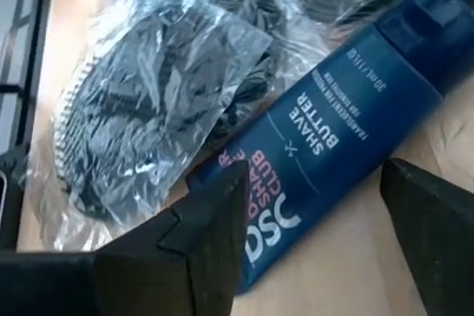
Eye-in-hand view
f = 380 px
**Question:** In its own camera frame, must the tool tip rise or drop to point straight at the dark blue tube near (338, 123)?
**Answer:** Up

